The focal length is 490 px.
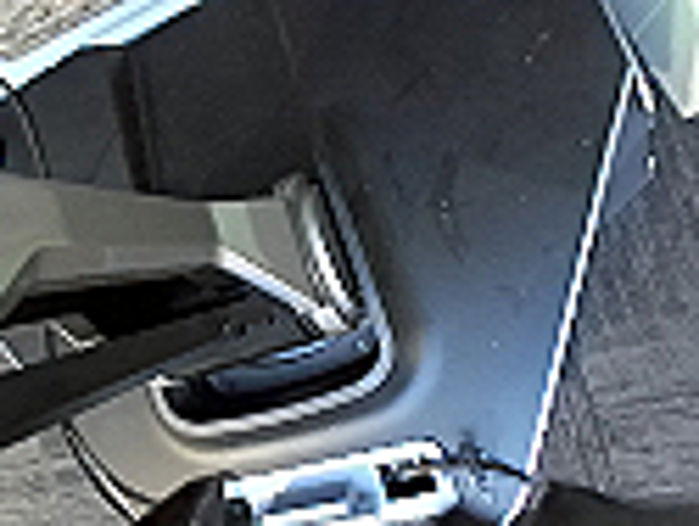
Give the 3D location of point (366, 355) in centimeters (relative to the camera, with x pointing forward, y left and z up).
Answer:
(42.6, -1.4, -8.0)

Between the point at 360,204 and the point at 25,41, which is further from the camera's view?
the point at 25,41

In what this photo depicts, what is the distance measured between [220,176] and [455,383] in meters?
0.283

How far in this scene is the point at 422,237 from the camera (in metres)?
0.390

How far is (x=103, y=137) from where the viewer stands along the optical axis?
47.4 centimetres

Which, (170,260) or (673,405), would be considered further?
(673,405)

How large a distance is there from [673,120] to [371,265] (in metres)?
0.457

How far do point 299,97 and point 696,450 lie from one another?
624 mm

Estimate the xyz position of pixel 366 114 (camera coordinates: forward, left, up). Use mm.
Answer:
(409, -13, 123)

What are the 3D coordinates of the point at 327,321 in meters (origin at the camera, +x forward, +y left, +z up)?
(0.337, 0.016, -0.040)

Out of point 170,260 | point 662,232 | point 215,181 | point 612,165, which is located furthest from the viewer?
point 662,232

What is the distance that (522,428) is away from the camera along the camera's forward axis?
365mm

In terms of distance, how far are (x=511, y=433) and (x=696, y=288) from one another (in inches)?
15.83

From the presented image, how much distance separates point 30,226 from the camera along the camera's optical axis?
135 mm

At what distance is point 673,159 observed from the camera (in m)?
0.620

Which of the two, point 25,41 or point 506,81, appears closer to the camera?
point 506,81

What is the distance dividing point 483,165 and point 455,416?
0.191 metres

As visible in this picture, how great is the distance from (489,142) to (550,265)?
0.102 meters

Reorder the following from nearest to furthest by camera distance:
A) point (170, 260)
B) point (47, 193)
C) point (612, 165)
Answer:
point (47, 193), point (170, 260), point (612, 165)

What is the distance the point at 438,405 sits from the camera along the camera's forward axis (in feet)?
1.243

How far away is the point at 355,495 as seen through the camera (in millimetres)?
388

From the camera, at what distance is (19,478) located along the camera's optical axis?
0.862 meters

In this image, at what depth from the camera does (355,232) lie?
1.218 ft
